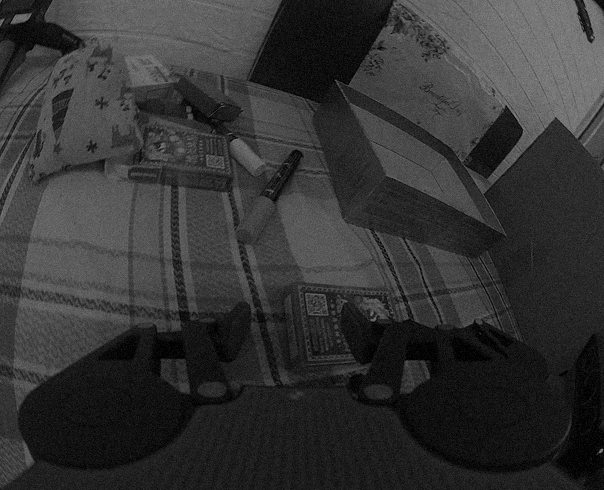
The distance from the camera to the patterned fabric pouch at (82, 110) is 14.3 cm.
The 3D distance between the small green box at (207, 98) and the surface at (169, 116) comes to 4.2 cm.
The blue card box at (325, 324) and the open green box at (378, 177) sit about 13.8 cm from each other.
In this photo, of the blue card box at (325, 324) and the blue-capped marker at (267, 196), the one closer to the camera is the blue card box.
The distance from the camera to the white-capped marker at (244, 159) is 25.1 cm.
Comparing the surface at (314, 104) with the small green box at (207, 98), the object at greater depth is the surface at (314, 104).
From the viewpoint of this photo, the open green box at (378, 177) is 23.4 cm away.
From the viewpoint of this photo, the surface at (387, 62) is 42.2 cm away.
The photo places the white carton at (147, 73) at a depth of 23.3 cm.
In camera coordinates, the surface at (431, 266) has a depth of 30.3 cm.
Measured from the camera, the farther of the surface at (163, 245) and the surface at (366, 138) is the surface at (366, 138).
